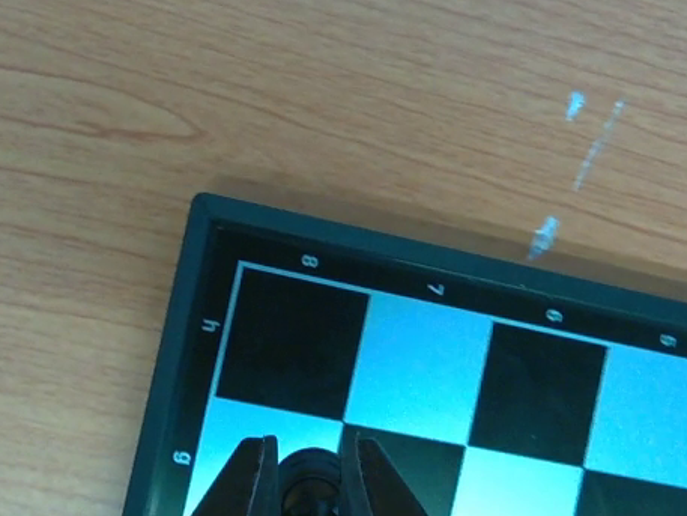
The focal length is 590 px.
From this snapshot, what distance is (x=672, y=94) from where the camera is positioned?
174 mm

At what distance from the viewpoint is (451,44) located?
164 millimetres

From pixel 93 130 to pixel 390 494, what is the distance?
0.122 meters

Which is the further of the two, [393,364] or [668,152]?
[668,152]

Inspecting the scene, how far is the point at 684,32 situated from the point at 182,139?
146 mm

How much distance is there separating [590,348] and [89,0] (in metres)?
0.157

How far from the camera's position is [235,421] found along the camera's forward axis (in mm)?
138

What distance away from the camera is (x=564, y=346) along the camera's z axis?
151mm

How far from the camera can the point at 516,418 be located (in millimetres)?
149

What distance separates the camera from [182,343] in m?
0.136

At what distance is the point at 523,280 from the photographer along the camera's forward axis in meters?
0.150

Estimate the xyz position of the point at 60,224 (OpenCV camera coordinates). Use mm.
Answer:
(-73, -9, 147)

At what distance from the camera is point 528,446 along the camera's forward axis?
0.149m

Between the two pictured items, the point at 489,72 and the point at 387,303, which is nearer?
the point at 387,303

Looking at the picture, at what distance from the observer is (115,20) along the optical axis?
0.493 ft

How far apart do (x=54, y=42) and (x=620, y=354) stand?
0.545 feet

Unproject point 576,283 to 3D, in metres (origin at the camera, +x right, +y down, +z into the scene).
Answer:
(0.059, 0.007, 0.153)

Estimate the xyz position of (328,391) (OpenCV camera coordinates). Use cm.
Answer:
(-0.4, 3.2, 14.1)

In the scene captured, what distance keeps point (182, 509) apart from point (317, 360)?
0.047 m

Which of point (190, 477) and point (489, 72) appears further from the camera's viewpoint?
point (489, 72)

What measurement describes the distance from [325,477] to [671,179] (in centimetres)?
13.7
